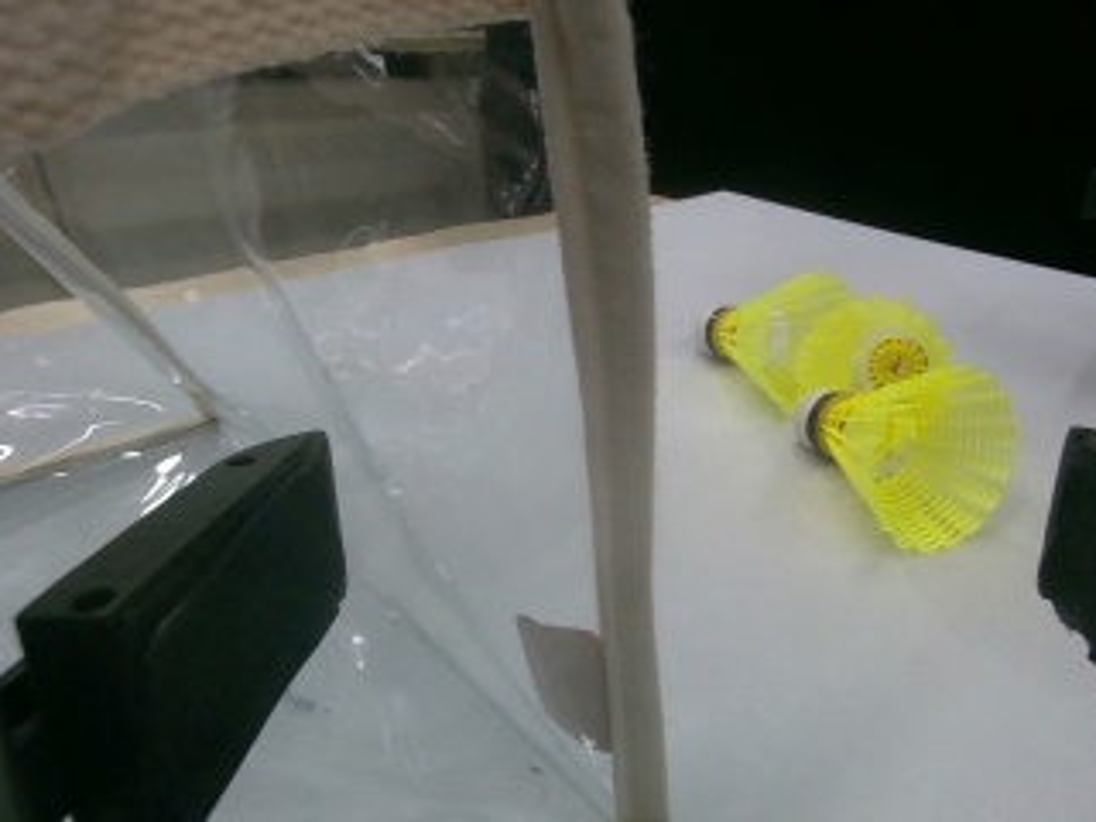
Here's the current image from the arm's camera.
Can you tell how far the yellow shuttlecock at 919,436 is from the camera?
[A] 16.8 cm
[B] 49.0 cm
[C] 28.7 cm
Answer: C
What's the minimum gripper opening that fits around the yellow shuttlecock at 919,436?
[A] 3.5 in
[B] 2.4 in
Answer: B
